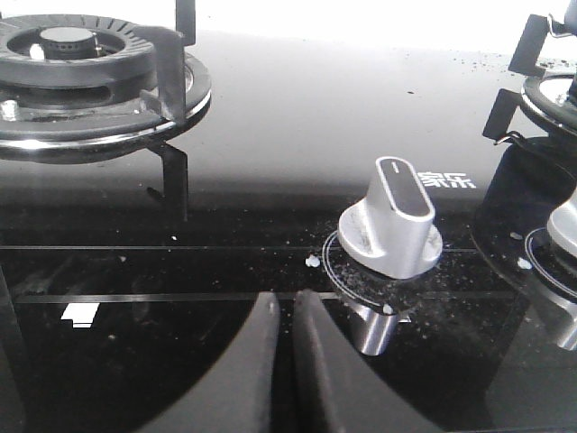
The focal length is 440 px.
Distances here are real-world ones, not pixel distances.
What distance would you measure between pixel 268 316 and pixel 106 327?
0.086 m

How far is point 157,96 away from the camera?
0.866 ft

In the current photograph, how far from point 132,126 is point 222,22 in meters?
0.308

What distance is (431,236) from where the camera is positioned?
0.179 meters

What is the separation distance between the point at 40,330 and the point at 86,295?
0.019 meters

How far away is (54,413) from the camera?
0.127 m

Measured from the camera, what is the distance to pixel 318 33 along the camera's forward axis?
514 millimetres

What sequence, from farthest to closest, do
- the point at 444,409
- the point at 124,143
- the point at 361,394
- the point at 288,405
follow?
the point at 124,143 > the point at 444,409 > the point at 288,405 > the point at 361,394

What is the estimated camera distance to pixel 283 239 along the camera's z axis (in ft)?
0.653

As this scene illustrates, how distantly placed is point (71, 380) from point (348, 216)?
0.378 feet

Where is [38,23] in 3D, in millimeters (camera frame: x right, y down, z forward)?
(-176, -123, 316)

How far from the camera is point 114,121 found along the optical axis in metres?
0.254

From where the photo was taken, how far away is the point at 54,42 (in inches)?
11.03

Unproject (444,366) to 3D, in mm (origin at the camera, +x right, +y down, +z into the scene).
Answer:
(53, 57, 153)

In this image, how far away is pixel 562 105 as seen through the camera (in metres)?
0.354

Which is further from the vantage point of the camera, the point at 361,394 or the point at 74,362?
the point at 74,362

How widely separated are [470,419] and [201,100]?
239 mm

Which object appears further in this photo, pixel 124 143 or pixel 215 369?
pixel 124 143

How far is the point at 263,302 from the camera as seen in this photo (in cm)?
10.1

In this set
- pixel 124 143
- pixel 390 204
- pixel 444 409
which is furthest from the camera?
pixel 124 143

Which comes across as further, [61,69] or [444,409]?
[61,69]

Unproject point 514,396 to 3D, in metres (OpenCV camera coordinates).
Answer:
(0.073, 0.064, 0.146)

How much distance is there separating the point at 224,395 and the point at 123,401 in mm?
85
